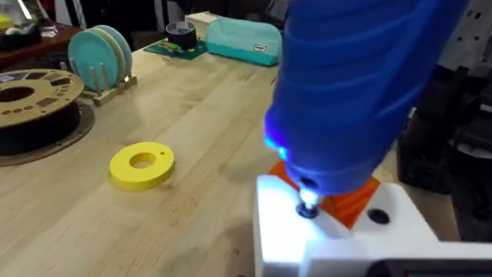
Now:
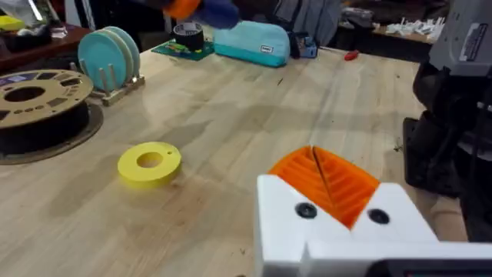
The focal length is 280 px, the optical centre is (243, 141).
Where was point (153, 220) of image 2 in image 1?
[146, 221]
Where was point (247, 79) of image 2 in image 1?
[240, 78]
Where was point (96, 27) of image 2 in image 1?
[87, 26]
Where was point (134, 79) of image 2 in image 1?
[126, 79]
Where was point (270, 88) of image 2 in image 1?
[263, 87]
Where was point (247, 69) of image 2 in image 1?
[241, 68]
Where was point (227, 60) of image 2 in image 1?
[220, 59]
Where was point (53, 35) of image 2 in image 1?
[43, 33]
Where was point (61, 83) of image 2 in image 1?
[51, 83]
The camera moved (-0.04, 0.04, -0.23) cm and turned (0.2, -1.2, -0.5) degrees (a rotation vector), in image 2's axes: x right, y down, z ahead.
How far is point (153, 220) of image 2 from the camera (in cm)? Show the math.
In image 1: (146, 221)
Lens distortion: small
Without the rotation = (146, 221) rotated by (-0.2, 1.2, 0.5) degrees = (152, 221)
Shift in x = 152 − 153 = -1 px, too small to triangulate
Estimated depth ≈ 33.9 cm
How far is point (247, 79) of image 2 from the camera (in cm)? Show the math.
In image 1: (240, 78)
Lens distortion: small
Without the rotation = (240, 78) rotated by (-0.2, 1.2, 0.5) degrees = (246, 79)
Shift in x = 246 − 247 = -1 px, too small to triangulate
Estimated depth ≈ 68.8 cm
